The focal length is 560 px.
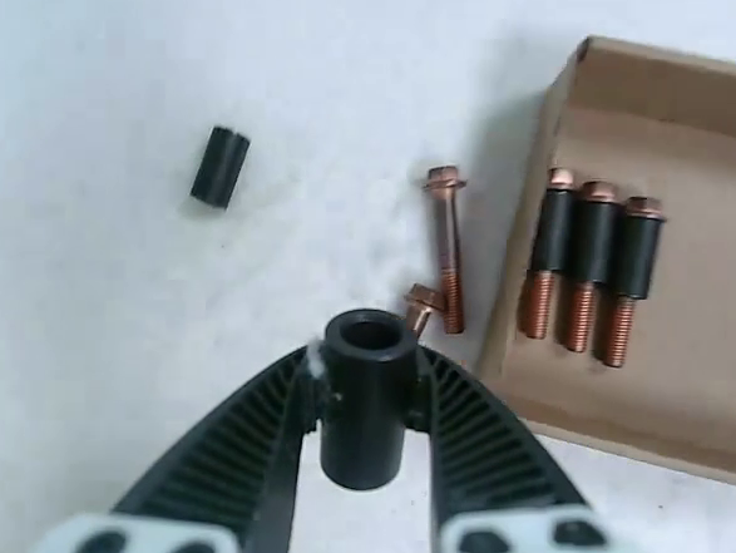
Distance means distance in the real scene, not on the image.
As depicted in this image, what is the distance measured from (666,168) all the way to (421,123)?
11.2 centimetres

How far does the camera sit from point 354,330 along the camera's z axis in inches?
5.11

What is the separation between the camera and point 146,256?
27.6 centimetres

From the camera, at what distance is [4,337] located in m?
0.281

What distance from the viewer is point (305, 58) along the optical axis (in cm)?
27.4

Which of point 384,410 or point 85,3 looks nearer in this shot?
point 384,410

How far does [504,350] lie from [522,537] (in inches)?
5.57

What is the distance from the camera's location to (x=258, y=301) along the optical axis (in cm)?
26.9

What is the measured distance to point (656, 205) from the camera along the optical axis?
0.237 meters

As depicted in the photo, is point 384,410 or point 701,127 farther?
point 701,127

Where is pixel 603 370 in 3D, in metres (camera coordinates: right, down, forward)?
(0.106, 0.042, 0.252)

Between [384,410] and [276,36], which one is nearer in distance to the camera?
[384,410]

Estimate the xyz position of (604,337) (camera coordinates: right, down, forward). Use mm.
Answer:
(105, 27, 250)

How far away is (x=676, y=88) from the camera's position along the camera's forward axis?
0.224 metres

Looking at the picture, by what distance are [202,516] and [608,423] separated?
21.3cm

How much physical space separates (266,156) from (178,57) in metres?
0.066

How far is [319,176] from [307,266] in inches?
1.71

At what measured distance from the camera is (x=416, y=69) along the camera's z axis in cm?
26.8

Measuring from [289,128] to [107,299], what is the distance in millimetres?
121

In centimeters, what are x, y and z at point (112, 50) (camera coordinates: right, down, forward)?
(-12.6, -11.2, 28.4)

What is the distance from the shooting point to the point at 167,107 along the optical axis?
28.0cm
